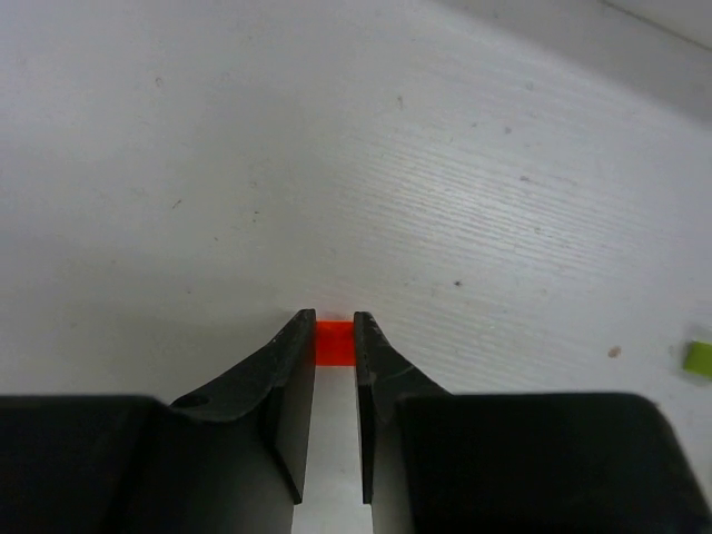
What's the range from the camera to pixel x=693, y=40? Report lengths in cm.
17.0 centimeters
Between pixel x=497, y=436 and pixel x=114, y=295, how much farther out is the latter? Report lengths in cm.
12.8 centimeters
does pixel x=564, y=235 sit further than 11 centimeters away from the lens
yep
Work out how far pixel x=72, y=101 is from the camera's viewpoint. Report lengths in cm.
15.7 centimeters
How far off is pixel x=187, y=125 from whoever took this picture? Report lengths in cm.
16.0 centimeters
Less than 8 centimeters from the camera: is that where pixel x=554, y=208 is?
nope
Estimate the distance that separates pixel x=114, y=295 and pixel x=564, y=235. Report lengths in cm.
17.4 centimeters
